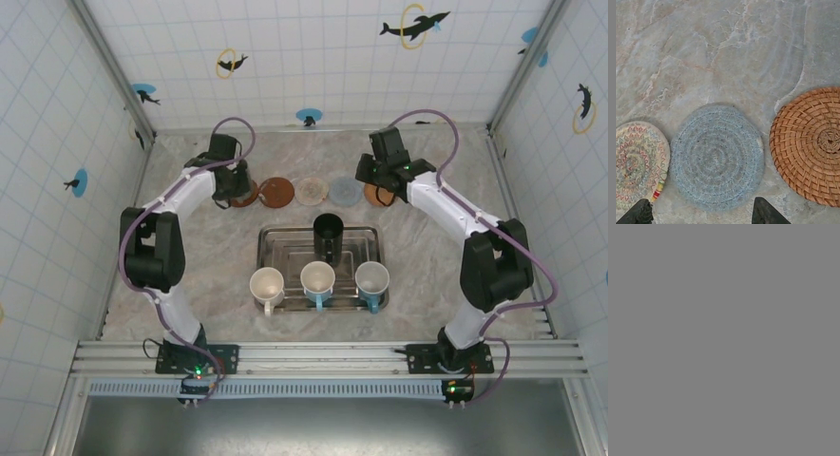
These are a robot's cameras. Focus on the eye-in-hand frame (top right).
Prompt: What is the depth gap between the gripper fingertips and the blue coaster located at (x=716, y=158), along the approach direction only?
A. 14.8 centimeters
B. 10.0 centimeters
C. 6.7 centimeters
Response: A

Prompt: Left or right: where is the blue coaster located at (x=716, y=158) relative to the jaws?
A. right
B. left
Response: A

